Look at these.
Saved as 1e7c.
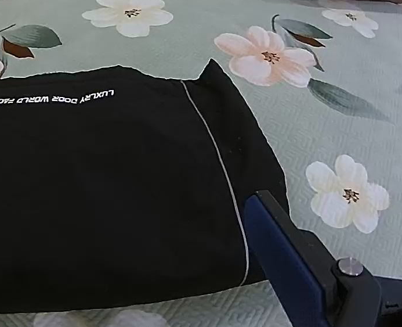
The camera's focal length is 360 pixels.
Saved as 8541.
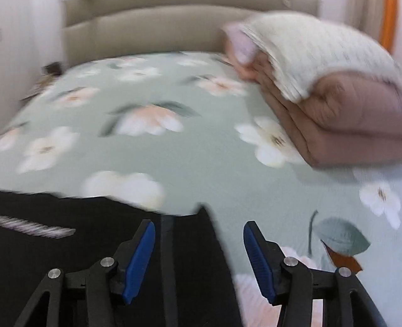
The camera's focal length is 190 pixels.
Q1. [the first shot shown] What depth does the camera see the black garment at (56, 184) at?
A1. 319 millimeters

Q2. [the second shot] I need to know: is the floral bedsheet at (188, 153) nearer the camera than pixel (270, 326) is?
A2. no

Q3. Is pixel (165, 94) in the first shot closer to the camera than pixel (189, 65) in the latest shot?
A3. yes

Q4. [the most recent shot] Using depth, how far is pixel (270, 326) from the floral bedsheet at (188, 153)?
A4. 329 millimeters

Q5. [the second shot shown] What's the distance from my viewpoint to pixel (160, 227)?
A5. 256 millimeters

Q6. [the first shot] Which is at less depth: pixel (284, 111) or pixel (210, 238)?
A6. pixel (210, 238)

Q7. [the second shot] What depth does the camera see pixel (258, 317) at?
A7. 171 millimeters

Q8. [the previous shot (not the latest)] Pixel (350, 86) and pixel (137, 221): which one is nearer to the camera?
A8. pixel (137, 221)

